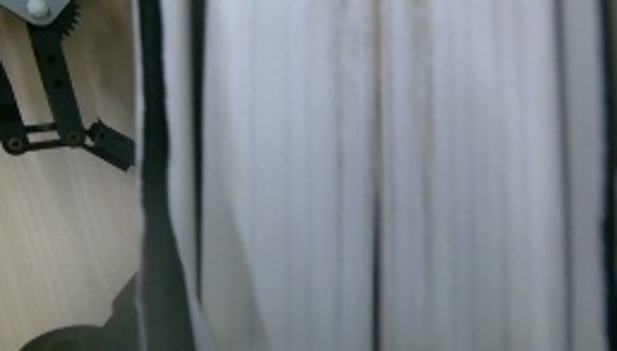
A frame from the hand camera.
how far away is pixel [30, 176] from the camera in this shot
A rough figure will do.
29 centimeters

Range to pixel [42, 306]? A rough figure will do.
27 centimeters

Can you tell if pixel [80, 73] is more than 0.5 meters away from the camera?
Nope

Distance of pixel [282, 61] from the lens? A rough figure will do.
6 centimeters

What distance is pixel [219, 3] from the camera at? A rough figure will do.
7 centimeters

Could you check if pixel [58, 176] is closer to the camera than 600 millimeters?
Yep

